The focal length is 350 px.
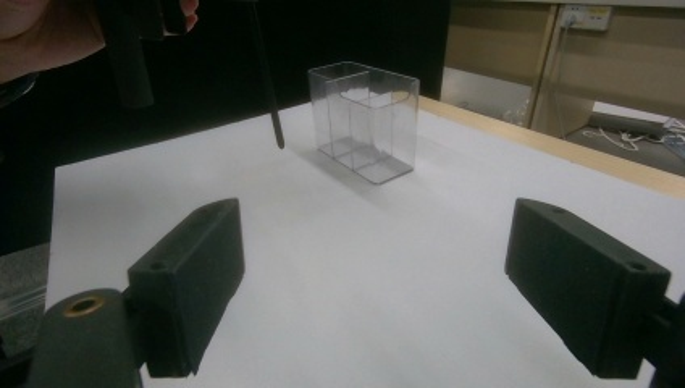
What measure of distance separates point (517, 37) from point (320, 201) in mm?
1594

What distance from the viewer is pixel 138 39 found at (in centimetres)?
26.4

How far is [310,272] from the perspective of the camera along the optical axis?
278mm

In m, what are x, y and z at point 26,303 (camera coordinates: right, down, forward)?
(-1.105, 0.384, 1.225)

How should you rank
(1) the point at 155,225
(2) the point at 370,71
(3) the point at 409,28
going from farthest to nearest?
(3) the point at 409,28, (2) the point at 370,71, (1) the point at 155,225

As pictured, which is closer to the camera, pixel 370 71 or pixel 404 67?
pixel 370 71

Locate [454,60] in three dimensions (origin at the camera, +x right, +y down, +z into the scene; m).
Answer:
(0.604, -0.712, 1.873)

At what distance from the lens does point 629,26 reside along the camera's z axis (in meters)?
1.240

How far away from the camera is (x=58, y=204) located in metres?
0.384

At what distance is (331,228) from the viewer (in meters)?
0.321

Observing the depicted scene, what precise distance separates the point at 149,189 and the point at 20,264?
1.479 m

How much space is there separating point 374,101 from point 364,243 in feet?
0.532

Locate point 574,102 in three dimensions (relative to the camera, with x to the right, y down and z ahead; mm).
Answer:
(1172, -460, 1758)

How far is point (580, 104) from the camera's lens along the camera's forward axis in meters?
1.800

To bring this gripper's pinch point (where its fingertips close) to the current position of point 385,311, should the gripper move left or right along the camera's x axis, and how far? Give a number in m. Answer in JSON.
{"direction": "right", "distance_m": 0.021}

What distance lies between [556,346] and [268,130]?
0.435 metres

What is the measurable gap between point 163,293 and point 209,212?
0.091 ft

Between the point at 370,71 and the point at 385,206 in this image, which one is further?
the point at 370,71

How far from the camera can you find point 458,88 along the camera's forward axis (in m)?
2.511

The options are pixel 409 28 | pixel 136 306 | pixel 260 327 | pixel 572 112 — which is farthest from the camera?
pixel 572 112

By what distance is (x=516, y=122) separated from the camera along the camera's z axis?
6.651ft

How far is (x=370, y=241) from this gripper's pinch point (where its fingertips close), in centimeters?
19.5

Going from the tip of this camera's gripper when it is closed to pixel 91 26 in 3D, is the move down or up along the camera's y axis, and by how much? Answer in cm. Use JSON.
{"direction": "up", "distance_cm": 13.0}

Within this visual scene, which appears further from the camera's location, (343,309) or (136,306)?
(343,309)

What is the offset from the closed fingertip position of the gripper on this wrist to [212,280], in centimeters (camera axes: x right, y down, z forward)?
(-3.9, 1.3, -3.2)

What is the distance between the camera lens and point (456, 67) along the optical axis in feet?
6.157

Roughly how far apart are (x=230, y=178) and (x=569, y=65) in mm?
1590
